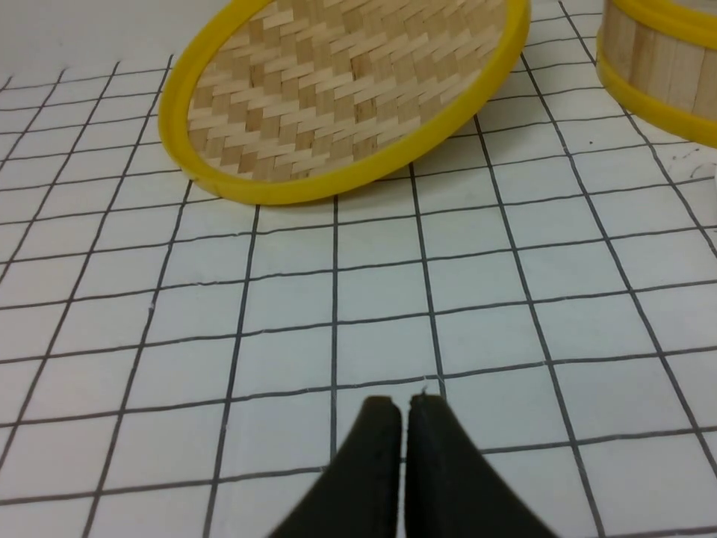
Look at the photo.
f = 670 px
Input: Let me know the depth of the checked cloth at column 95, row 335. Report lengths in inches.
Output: The camera is 13.6 inches from the checked cloth at column 95, row 335.
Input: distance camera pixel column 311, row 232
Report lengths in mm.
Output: 386 millimeters, roughly.
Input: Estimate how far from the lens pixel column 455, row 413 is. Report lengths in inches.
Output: The camera is 11.0 inches from pixel column 455, row 413.
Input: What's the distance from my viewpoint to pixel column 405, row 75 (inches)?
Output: That's 17.6 inches.
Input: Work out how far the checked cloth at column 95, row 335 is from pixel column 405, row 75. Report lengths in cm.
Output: They're about 25.1 centimeters apart.
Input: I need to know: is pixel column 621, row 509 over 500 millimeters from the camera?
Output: No
